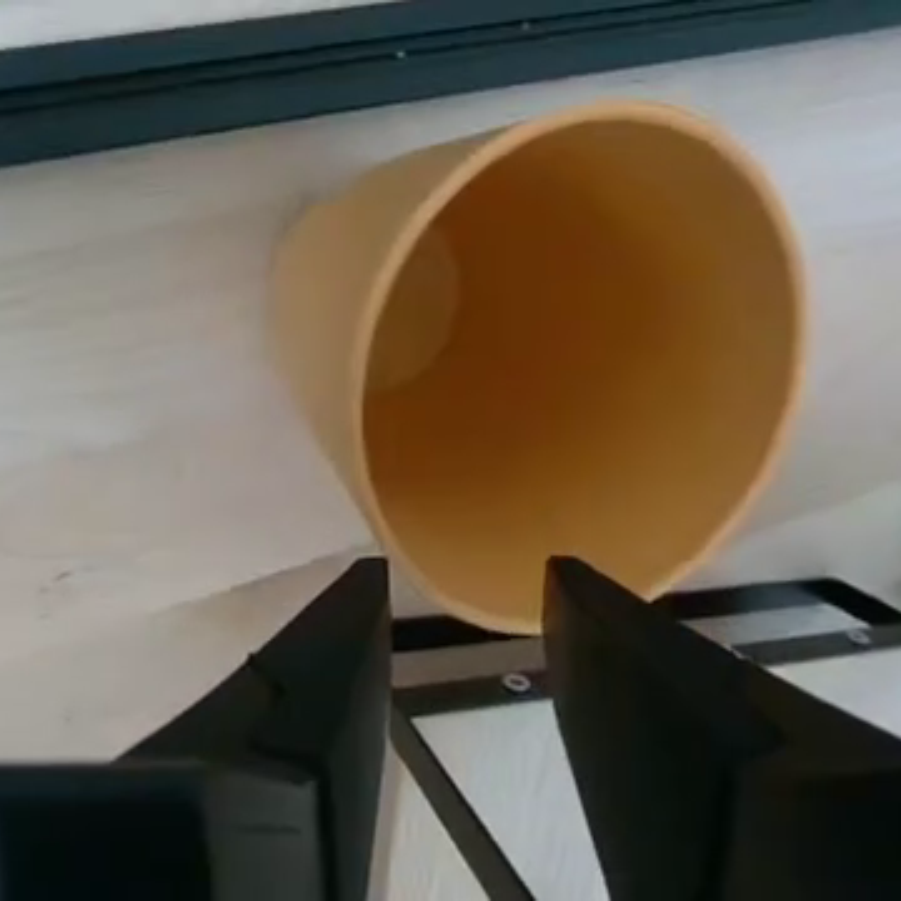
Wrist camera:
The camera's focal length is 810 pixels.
To be level with the orange cup near <536, 286>, the gripper must still advance 9 cm.
The alignment correction needed for the orange cup near <536, 286> in the end effector's frame is 2 cm right and 3 cm up.
